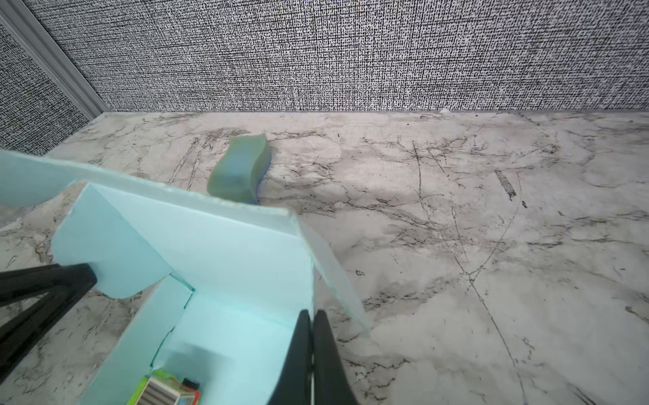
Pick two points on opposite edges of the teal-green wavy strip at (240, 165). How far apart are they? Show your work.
True size ≈ 6.4 cm
Edge pixels: (220, 159), (265, 173)
Size in the image = √((265 - 220)² + (173 - 159)²) = 47 px
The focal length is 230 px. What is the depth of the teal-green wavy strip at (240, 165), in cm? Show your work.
Distance = focal length × true size / size in the image = 230 × 6.4 / 47 = 31.3 cm
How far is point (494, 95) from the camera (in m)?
0.38
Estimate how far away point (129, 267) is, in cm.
16.0
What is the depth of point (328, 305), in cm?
21.2
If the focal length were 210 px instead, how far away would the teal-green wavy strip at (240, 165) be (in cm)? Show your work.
Distance = focal length × true size / size in the image = 210 × 6.4 / 47 = 28.6 cm
